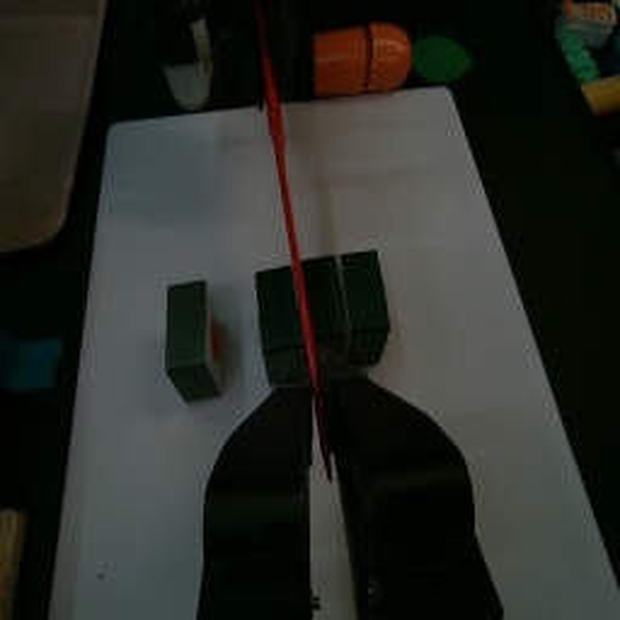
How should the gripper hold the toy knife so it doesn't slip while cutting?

Grip it firmly by the handle.

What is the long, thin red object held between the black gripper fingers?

It looks like a toy knife seen edge-on.

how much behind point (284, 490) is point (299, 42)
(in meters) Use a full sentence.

The offset in depth of point (299, 42) relative to point (284, 490) is 0.246 m.

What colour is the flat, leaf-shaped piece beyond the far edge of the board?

Green.

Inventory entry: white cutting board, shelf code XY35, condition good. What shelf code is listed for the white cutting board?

The shelf code listed for the white cutting board is XY35.

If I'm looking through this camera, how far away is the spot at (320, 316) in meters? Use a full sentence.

The spot at (320, 316) appears at a camera distance of 0.184 m.

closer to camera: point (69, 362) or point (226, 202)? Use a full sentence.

Of point (226, 202) and point (69, 362), the one nearer the lens is point (69, 362).

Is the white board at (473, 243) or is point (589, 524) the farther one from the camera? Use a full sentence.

Comparing point (589, 524) and the white board at (473, 243), the more distant object is the white board at (473, 243).

